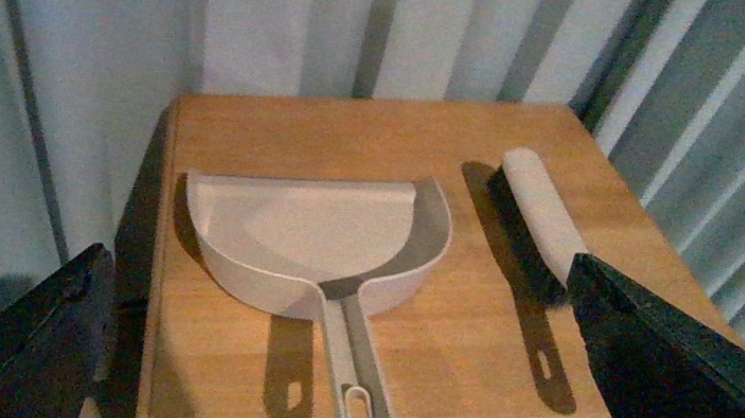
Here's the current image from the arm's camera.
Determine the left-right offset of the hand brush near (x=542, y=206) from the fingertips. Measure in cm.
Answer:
Probably 20.5 centimeters to the right.
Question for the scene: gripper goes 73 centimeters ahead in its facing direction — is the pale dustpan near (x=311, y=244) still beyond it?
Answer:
No.
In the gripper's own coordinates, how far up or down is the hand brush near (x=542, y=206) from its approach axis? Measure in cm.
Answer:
The gripper's vertical error to the hand brush near (x=542, y=206), expressed in its own frame, is 21.3 centimeters down.
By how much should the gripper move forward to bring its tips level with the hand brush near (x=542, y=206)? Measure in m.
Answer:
Around 0.315 meters to go.
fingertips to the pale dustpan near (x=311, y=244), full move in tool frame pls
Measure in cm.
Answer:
It's 1.2 centimeters to the right, 25.8 centimeters down and 32.2 centimeters forward.
